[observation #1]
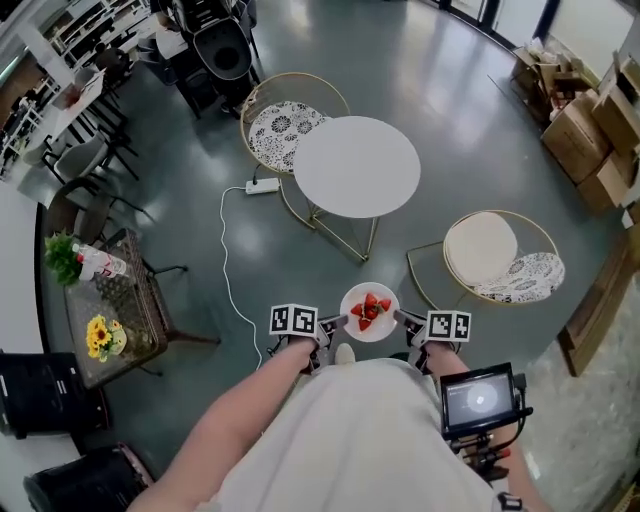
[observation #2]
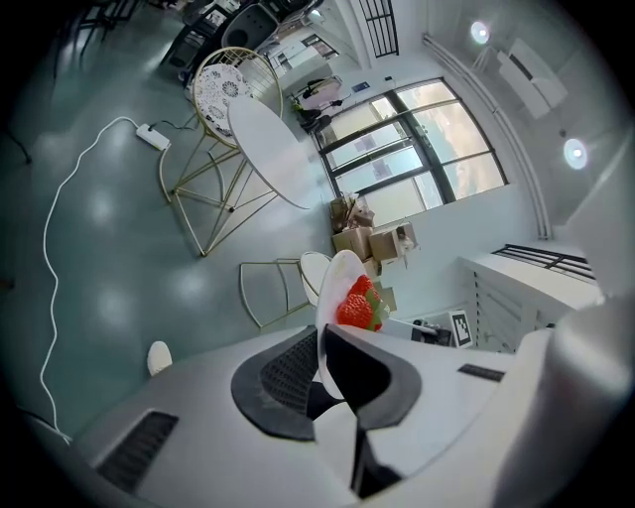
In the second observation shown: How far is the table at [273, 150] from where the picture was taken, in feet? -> around 1.4 ft
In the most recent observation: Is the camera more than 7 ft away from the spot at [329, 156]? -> yes
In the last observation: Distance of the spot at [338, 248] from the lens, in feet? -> around 8.9 ft
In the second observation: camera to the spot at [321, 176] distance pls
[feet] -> around 11.1 ft
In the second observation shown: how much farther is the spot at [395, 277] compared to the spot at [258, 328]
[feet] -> around 7.8 ft
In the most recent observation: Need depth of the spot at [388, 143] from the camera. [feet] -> around 10.3 ft
